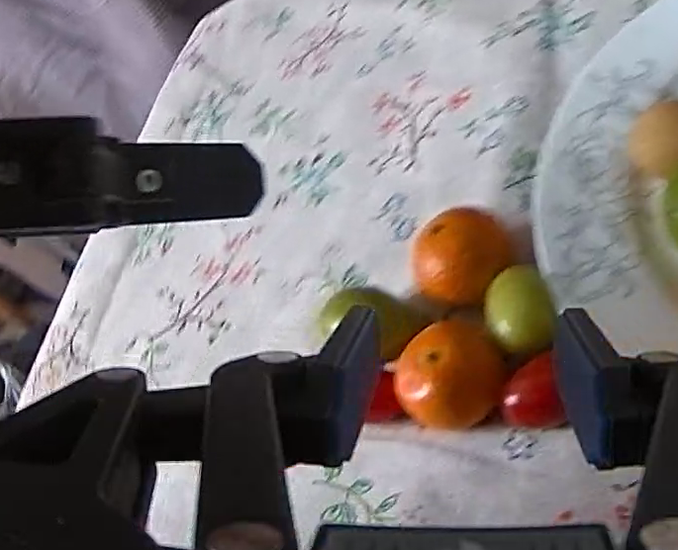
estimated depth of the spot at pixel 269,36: 43 cm
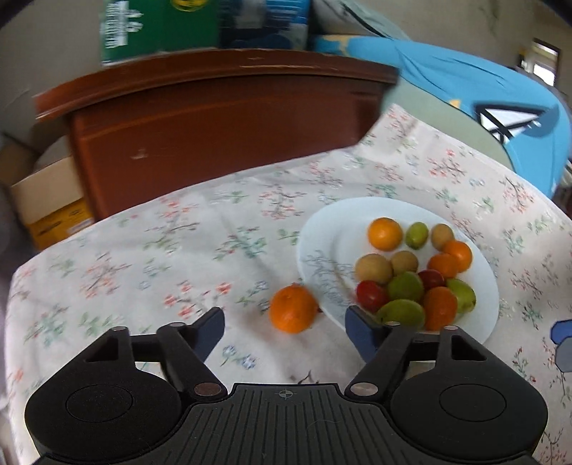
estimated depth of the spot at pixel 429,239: 26 cm
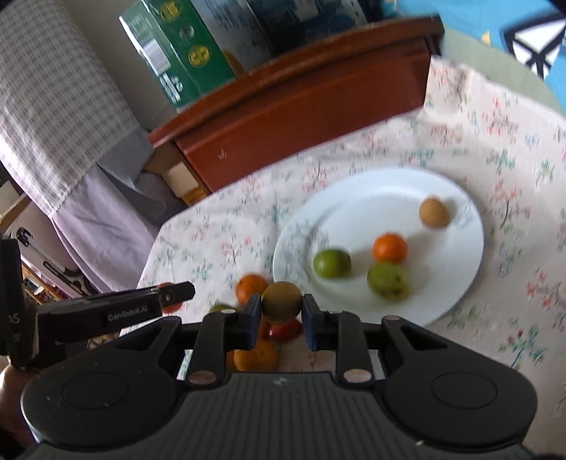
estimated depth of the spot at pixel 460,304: 16 cm
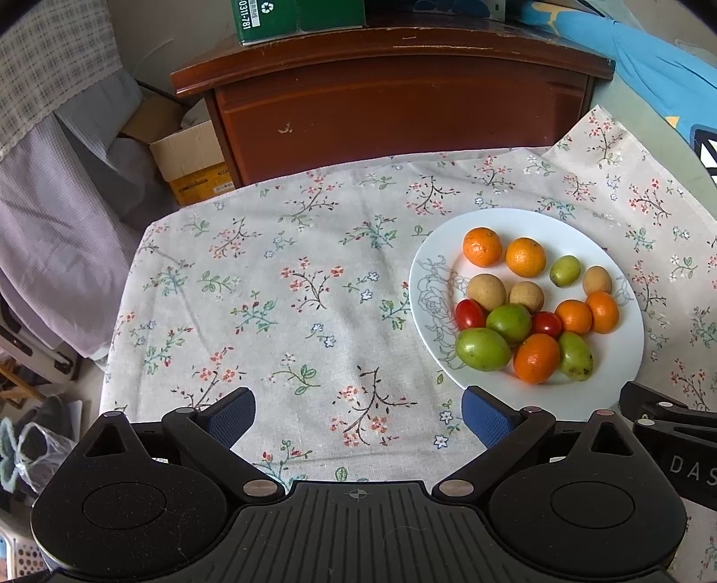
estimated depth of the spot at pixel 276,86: 26 cm
